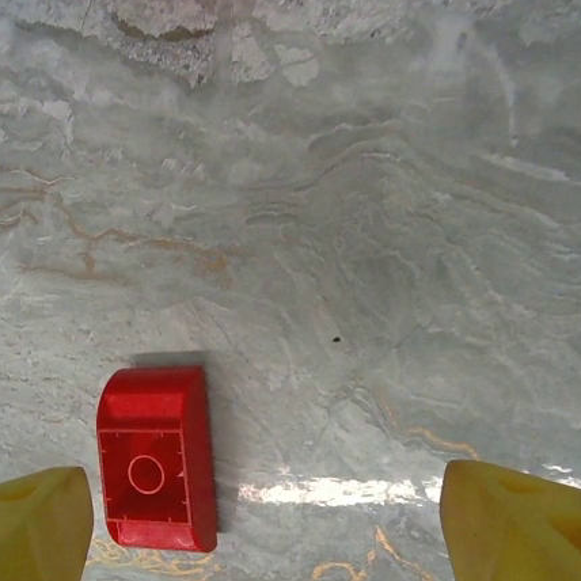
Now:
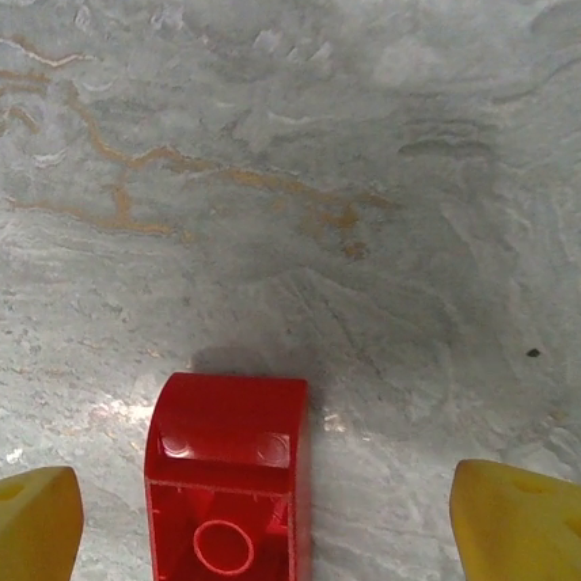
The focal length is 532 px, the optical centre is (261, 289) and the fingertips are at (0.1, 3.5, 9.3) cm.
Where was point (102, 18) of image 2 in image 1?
[76, 155]
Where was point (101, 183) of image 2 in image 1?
[76, 252]
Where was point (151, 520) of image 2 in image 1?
[101, 459]
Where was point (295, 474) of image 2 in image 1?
[185, 418]
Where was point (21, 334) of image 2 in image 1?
[26, 354]
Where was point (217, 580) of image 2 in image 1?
[143, 498]
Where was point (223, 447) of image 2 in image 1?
[145, 408]
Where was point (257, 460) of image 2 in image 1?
[165, 414]
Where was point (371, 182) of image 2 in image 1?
[232, 241]
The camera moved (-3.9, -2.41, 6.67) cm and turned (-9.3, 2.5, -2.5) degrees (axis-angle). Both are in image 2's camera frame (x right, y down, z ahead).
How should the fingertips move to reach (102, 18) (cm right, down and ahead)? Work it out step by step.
Match in image 1: (76, 155)
Lens distortion: small
Corrected for the turn = (76, 155) rotated by (9.3, -2.5, 2.5) degrees = (46, 46)
Shift in x = 46 - 102 = -56 px
Pixels from centre = 46 - 261 = -215 px
Depth = (focal length * move right - pixels from centre * move ahead) / shift = (532 * (-3.9) - (-215) * 6.67) / (-56) = (-2074.8 - (-1434.05)) / (-56) = -640.75 / (-56) = 11.4 cm
Right of the camera = (x - centre x) * depth / focal length = (102 - 261) * 11.4 / 532 = -3.4 cm
Down from the camera = (y - centre y) * depth / focal length = (18 - 289) * 11.4 / 532 = -5.8 cm
From the fingertips = (right, down, depth) - fingertips = (-3.4, -5.8, 11.4) - (0.1, 3.5, 9.3) = (-3.5, -9.3, 2.1) cm
Between the fingers? no
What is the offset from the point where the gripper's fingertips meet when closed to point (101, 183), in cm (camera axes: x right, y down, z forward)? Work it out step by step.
Match in image 1: (76, 252)
Lens distortion: small
Corrected for the turn = (76, 252) rotated by (9.3, -2.5, 2.5) degrees = (48, 153)
Shift in x = 48 - 101 = -53 px
Pixels from centre = 48 - 261 = -213 px
Depth = (focal length * move right - pixels from centre * move ahead) / shift = (532 * (-3.9) - (-213) * 6.67) / (-53) = (-2074.8 - (-1420.71)) / (-53) = -654.09 / (-53) = 12.3 cm
Right of the camera = (x - centre x) * depth / focal length = (101 - 261) * 12.3 / 532 = -3.7 cm
Down from the camera = (y - centre y) * depth / focal length = (183 - 289) * 12.3 / 532 = -2.5 cm
From the fingertips = (right, down, depth) - fingertips = (-3.7, -2.5, 12.3) - (0.1, 3.5, 9.3) = (-3.8, -6.0, 3.0) cm
Between the fingers? no
